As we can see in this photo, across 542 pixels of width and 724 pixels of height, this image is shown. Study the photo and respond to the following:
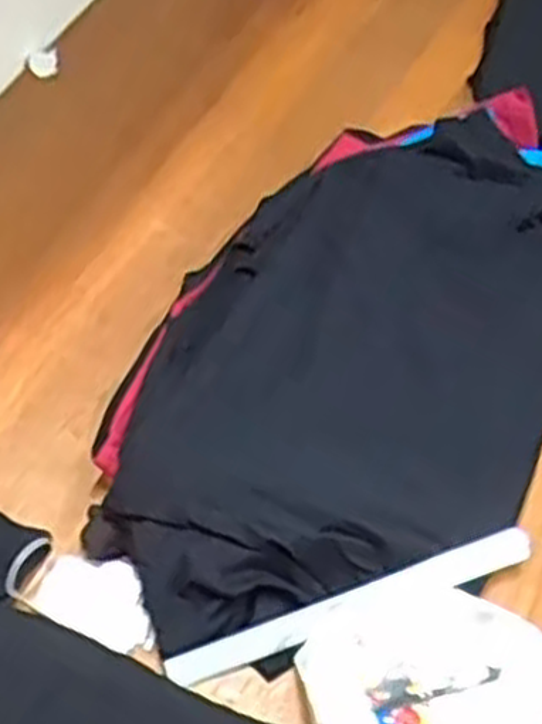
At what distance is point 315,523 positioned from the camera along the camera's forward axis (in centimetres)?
89.4

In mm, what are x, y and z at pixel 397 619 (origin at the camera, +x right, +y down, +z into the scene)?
(107, 216, 877)

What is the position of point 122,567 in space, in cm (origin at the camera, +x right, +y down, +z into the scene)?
(-13.1, 18.0, 91.7)

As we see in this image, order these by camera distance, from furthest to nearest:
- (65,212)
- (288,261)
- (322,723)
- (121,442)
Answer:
(65,212)
(288,261)
(121,442)
(322,723)

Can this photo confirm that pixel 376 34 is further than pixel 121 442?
Yes

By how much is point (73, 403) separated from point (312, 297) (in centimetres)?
26.0

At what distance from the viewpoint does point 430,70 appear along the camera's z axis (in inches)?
56.08

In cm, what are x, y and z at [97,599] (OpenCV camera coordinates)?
(-15.2, 20.7, 90.7)

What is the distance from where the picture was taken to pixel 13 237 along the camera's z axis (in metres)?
1.19

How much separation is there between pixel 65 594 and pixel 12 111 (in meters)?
0.68

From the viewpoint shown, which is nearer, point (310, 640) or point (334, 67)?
point (310, 640)

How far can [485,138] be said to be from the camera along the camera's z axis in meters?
1.26

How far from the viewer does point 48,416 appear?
3.373 ft

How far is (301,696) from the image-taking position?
2.790 feet

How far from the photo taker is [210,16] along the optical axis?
151.4cm

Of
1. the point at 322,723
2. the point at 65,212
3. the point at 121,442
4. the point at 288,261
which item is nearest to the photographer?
the point at 322,723

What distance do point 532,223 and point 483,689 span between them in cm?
55.7

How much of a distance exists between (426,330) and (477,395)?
8.3 cm

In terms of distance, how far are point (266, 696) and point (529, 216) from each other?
2.060 ft

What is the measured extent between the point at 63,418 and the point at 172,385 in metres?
0.12

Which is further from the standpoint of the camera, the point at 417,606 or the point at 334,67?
the point at 334,67

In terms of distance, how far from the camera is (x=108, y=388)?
41.72 inches

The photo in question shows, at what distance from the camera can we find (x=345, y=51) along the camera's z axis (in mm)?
1427
